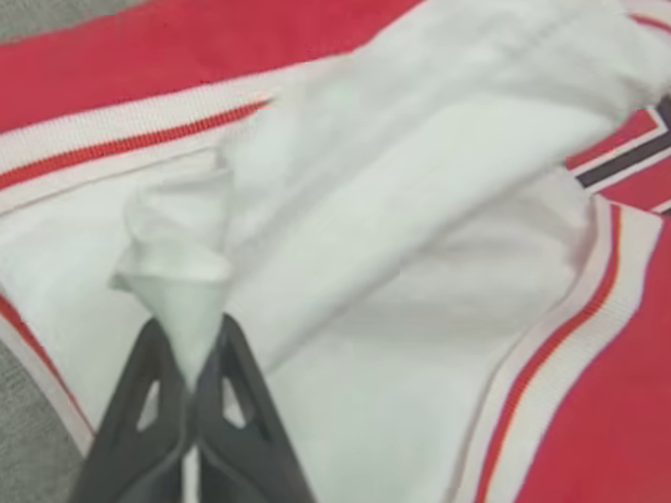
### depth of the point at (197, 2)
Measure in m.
0.18 m

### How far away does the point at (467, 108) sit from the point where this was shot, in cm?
16 cm

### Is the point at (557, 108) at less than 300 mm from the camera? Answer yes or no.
Yes

